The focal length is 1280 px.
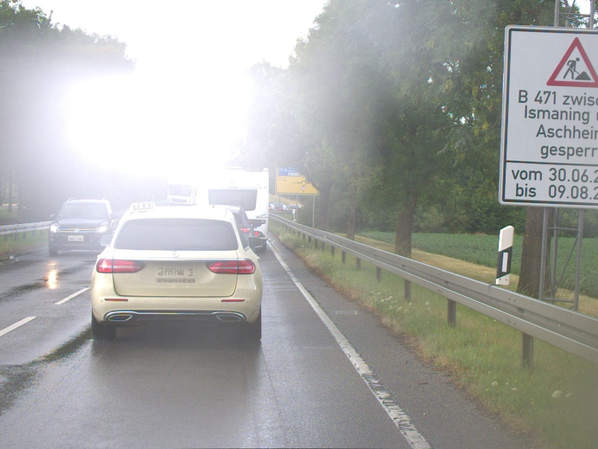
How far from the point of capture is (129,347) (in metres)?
13.0

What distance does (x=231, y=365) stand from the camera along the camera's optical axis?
12.5 m

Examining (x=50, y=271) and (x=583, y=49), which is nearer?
(x=583, y=49)

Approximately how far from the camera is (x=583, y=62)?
17938 millimetres

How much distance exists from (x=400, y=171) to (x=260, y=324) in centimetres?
2849

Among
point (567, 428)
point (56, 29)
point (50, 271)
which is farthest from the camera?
point (56, 29)

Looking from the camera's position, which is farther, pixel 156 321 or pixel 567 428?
pixel 156 321

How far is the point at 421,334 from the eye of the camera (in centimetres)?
1418

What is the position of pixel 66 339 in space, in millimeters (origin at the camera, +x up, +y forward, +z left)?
(-1263, 14100, 2564)

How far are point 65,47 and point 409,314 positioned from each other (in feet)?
187

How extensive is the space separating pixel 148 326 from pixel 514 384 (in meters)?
4.42

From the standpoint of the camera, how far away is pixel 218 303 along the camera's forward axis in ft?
42.2

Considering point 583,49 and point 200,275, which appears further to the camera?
point 583,49

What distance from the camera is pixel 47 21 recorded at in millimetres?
62619

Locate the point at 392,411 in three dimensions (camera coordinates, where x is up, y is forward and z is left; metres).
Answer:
(-1.35, 9.38, -0.69)

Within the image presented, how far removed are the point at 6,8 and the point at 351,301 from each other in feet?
158

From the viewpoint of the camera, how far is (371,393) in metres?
10.3

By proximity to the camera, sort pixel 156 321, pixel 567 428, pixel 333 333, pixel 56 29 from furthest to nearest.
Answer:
pixel 56 29
pixel 333 333
pixel 156 321
pixel 567 428

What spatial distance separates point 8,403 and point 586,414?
13.8 feet

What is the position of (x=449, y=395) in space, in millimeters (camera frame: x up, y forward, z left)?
(-1344, 10160, -1194)

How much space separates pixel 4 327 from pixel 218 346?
3.67m

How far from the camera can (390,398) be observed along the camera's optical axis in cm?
1006

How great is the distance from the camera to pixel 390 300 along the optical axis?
1777 centimetres
